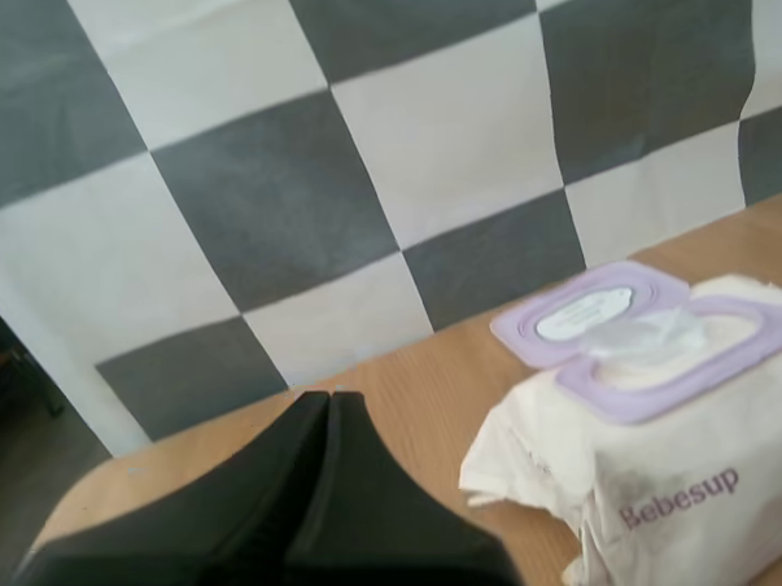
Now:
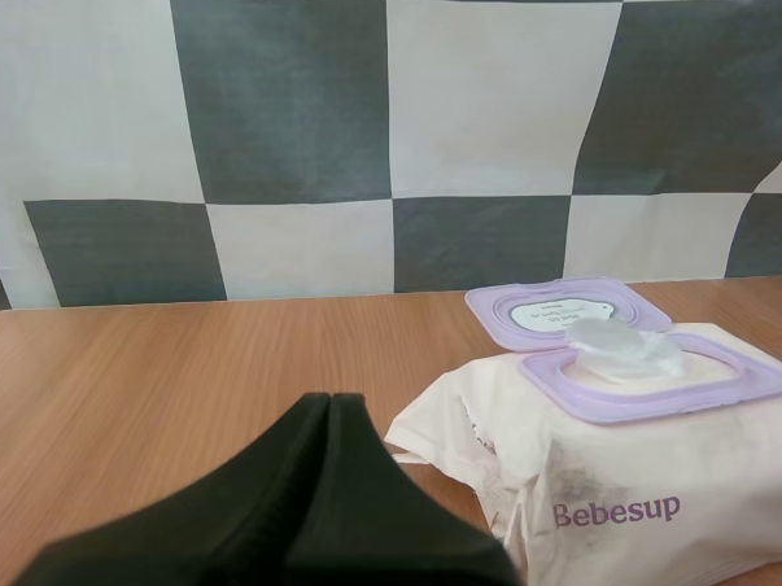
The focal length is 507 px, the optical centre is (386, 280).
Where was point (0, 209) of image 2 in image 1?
[78, 378]
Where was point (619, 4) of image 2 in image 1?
[535, 15]
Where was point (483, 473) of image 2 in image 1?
[554, 495]
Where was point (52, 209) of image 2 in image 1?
[119, 363]
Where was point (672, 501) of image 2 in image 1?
[728, 473]
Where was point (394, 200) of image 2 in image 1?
[404, 251]
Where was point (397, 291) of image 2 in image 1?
[436, 330]
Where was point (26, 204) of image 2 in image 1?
[97, 367]
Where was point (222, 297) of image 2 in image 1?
[284, 387]
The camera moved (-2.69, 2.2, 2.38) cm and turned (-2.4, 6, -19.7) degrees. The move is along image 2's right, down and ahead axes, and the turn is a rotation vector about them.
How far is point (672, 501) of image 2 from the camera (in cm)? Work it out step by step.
Same point in image 1: (728, 473)
Lens distortion: small
Without the rotation = (728, 473) rotated by (2.4, -6, 19.7) degrees = (578, 527)
Shift in x = 578 - 672 = -94 px
Pixels from centre = 578 - 386 = 192 px
Depth = (focal length * move right - pixels from centre * move ahead) / shift = (507 * (-2.69) - 192 * 2.38) / (-94) = (-1363.83 - 456.96) / (-94) = -1820.79 / (-94) = 19.4 cm
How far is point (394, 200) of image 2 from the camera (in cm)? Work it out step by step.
Same point in image 1: (404, 251)
Lens distortion: small
Without the rotation = (404, 251) rotated by (2.4, -6, 19.7) degrees = (364, 229)
Shift in x = 364 - 394 = -30 px
Pixels from centre = 364 - 386 = -22 px
Depth = (focal length * move right - pixels from centre * move ahead) / shift = (507 * (-2.69) - (-22) * 2.38) / (-30) = (-1363.83 - (-52.36)) / (-30) = -1311.47 / (-30) = 43.7 cm
